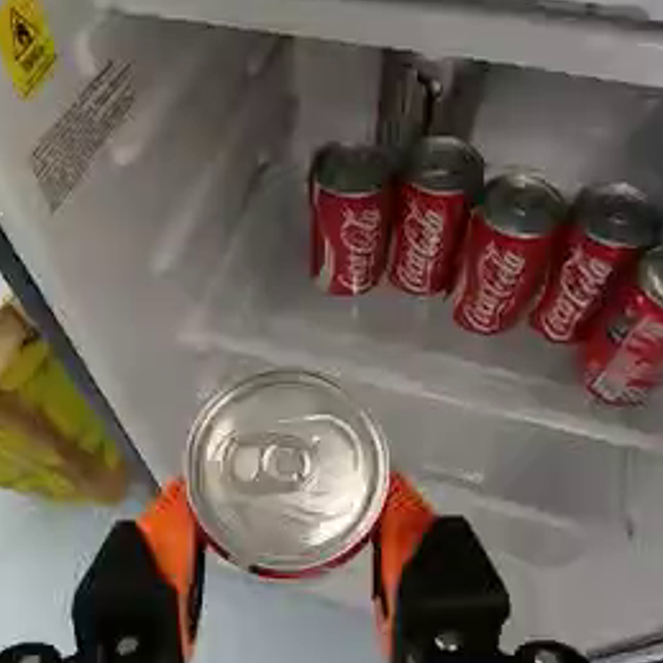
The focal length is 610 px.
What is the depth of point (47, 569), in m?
0.771
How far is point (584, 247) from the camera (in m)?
0.364
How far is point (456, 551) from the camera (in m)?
0.150
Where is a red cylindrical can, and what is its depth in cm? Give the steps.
Pixel: (510, 239)
Edge pixels: (480, 331), (531, 175)
Size in the image = sqrt((531 - 480)^2 + (331 - 175)^2) = 164 px
Real size ≈ 10.4 cm
Distance from the camera = focal length * real size / size in the image = 610 * 10.4 / 164 = 38.7 cm
